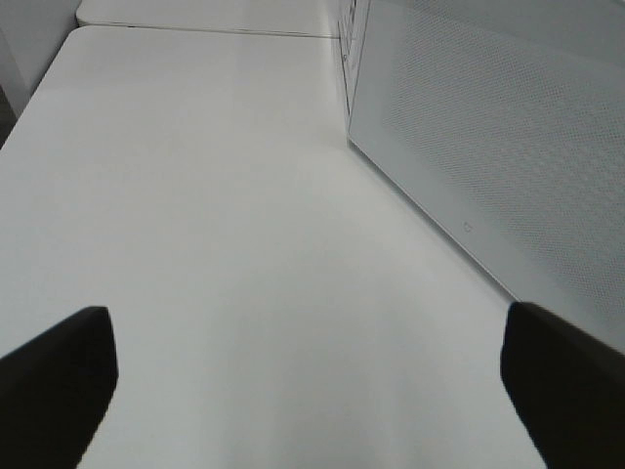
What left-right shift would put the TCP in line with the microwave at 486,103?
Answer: 13.1 cm to the right
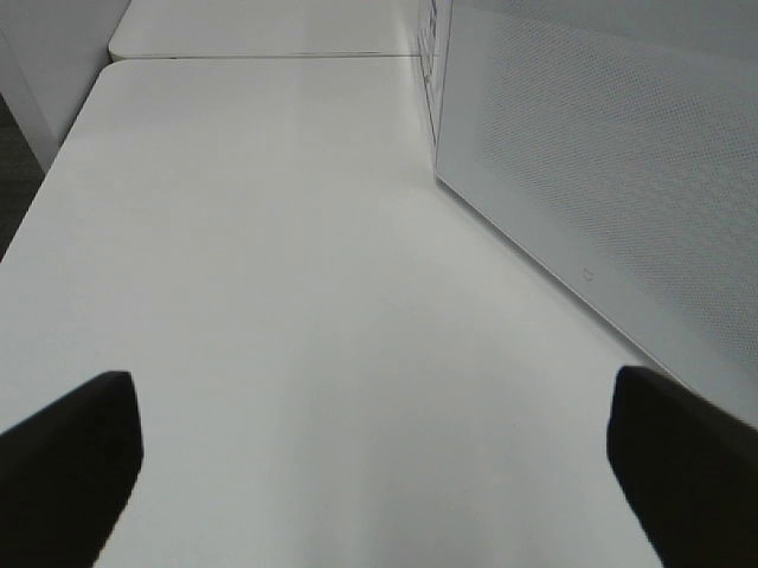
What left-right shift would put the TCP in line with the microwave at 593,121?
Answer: 13.7 cm to the right
